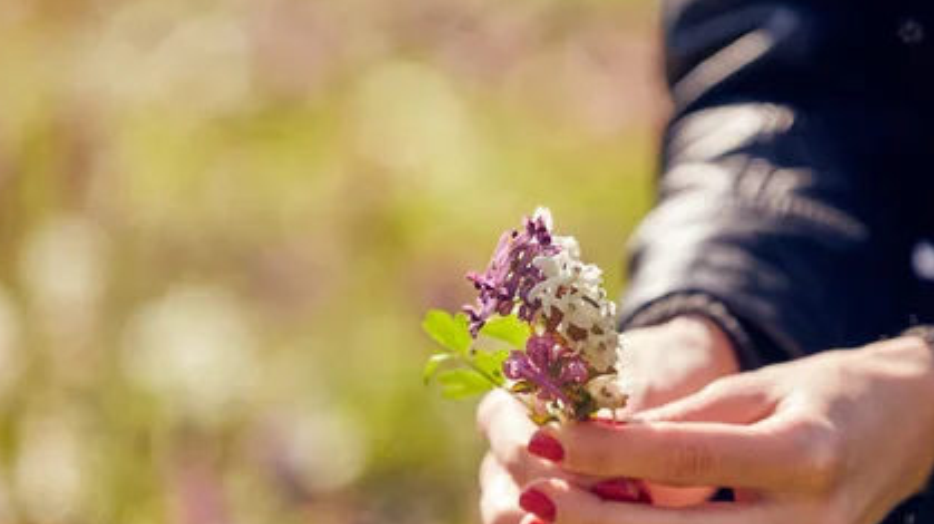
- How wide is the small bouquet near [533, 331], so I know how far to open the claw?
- 6.8 centimetres
